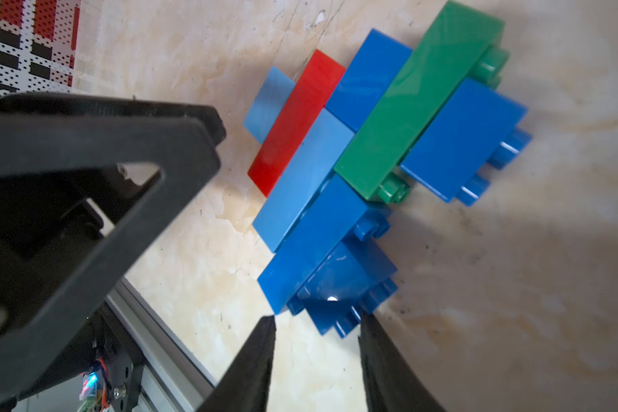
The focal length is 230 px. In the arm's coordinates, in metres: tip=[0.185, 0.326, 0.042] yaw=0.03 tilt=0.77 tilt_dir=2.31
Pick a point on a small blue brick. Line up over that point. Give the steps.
Small blue brick: pixel (342, 282)
Where the gripper would land: (318, 332)
Gap right in the picture ≈ 0.011 m
Gap up in the picture ≈ 0.021 m
Picture right, in the arm's axes = (cos(yaw), sin(yaw)) = (cos(0.03), sin(0.03)) = (1.000, 0.030)
Picture up, in the arm's axes = (-sin(yaw), cos(yaw)) = (-0.030, 1.000)
Move = gap right · picture right + gap up · picture up = 0.011 · (1.000, 0.030) + 0.021 · (-0.030, 1.000) = (0.010, 0.021) m
New position = tip + move = (0.185, 0.326) + (0.010, 0.021) = (0.195, 0.347) m
Distance to move = √(0.010² + 0.021²) = 0.023 m
Lined up to begin with (within 0.02 m)? 0.023 ≥ 0.02, so no
